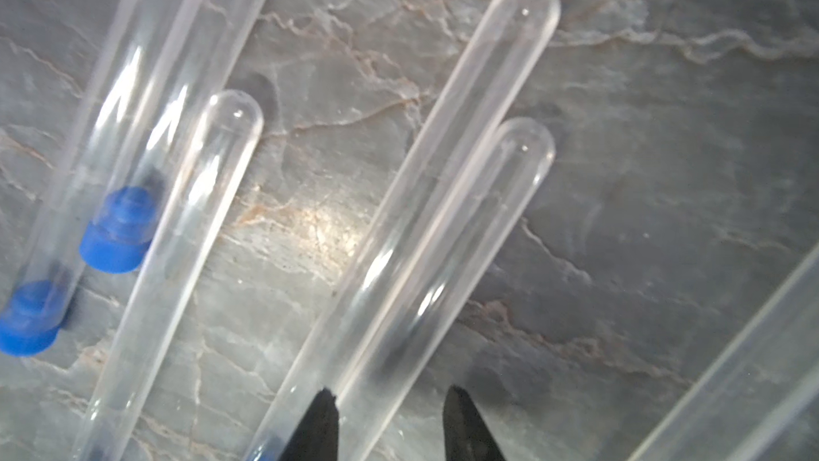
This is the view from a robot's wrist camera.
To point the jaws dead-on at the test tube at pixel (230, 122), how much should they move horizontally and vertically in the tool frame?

left 4.2 cm, up 5.9 cm

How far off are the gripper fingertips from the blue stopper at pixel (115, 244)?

approx. 8.4 cm

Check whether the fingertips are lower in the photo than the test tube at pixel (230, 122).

yes

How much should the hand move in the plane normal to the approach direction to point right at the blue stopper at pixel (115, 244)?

left 7.4 cm, up 3.0 cm

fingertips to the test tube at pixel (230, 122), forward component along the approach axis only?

approx. 3.6 cm

